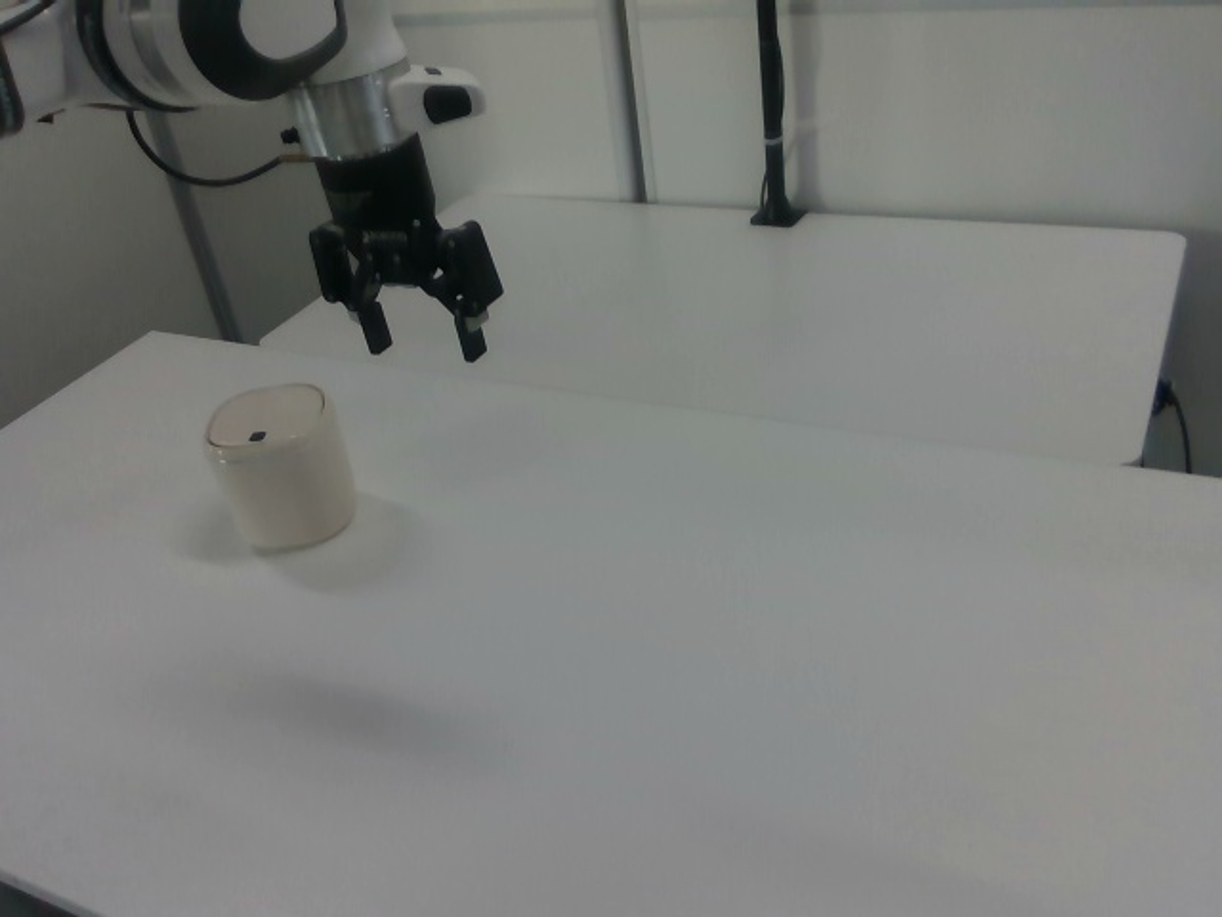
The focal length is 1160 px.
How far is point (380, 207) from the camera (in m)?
0.796
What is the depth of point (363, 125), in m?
0.763
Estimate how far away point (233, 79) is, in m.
0.670
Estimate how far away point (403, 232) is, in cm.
82.4
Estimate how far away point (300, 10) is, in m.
0.681
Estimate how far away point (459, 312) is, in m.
0.839
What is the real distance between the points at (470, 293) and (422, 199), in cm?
7.2
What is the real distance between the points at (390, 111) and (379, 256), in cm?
11.6
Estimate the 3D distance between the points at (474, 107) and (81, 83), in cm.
24.6
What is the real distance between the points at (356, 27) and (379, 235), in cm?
15.0
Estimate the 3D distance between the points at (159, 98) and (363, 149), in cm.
13.3
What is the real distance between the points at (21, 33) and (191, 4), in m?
0.115
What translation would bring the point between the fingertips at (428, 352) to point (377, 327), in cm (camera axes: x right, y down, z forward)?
-4.2, -2.0, 1.0
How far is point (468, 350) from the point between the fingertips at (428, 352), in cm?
5.1
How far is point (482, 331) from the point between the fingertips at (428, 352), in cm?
6.0
